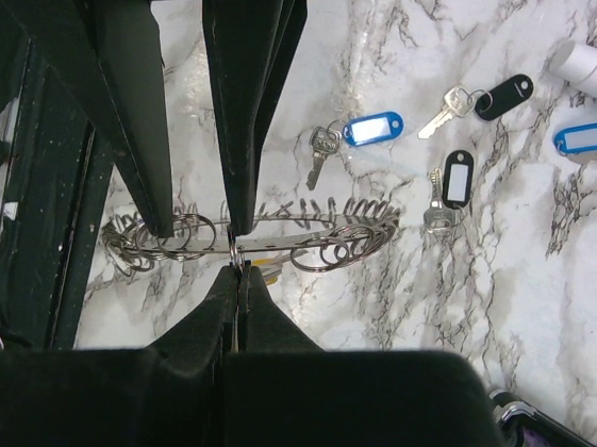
Input: In the frame, is the blue tag at 378,127 to the right or to the left of the white cylinder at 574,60?
Output: left
Input: Which side of the image would the blue tag at 378,127 move toward on its way to the black tag at 515,89, the left or the right?
Output: right
Input: At a 38 mm opening, is the blue tag at 378,127 narrow enough for the gripper fingers? Reply YES or NO.
Output: YES
